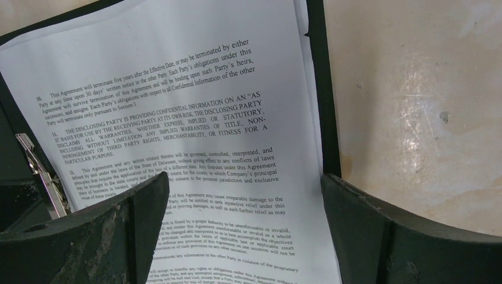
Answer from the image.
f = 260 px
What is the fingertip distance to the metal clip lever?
17.4 centimetres
